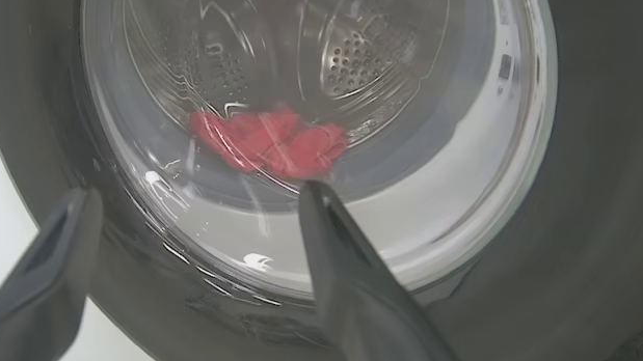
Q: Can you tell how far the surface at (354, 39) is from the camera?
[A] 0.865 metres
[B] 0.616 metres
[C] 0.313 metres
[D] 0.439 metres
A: D
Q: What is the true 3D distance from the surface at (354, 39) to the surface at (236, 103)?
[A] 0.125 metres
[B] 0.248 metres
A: A
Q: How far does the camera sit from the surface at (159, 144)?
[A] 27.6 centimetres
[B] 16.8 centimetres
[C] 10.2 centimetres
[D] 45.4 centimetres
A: D
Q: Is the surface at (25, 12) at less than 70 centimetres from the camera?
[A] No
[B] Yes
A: B
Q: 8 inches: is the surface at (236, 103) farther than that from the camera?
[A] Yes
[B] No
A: A
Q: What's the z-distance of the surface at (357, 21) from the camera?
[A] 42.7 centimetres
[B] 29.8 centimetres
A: A
